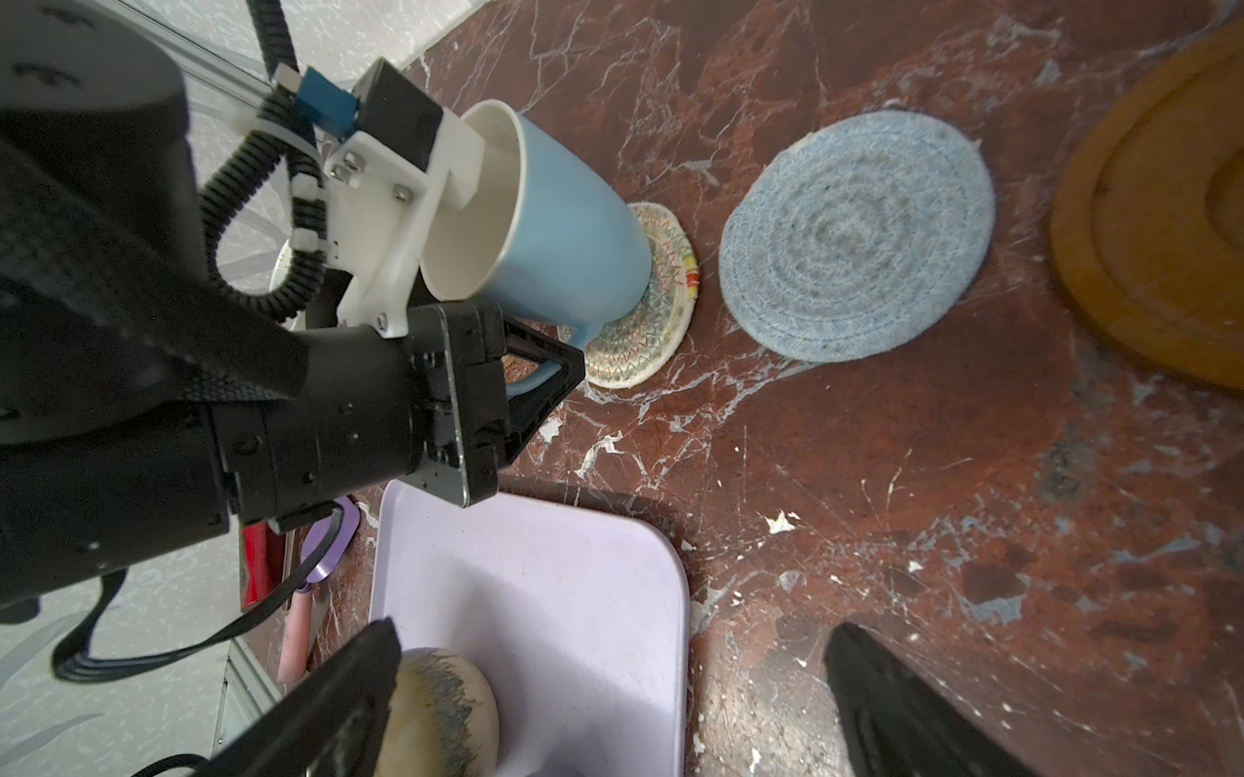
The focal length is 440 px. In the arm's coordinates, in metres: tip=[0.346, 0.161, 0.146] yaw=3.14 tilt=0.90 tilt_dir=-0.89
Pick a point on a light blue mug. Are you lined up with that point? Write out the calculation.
Light blue mug: at (546, 249)
Spot straight below the gripper: (788, 555)
Offset right in the picture ≈ -0.060 m
Offset up in the picture ≈ 0.121 m
Picture right, in the arm's axes = (cos(yaw), sin(yaw)) = (cos(3.14), sin(3.14)) = (-1.000, 0.002)
Picture up, in the arm's axes = (-sin(yaw), cos(yaw)) = (-0.002, -1.000)
Move = offset right × picture right + offset up × picture up = -0.060 × (-1.000, 0.002) + 0.121 × (-0.002, -1.000) = (0.060, -0.121) m
Goal = tip + move = (0.346, 0.161) + (0.060, -0.121) = (0.406, 0.040) m
Distance to move = √(0.060² + (-0.121)²) = 0.135 m
Lined up (within 0.02 m)? 0.135 ≥ 0.02, so no
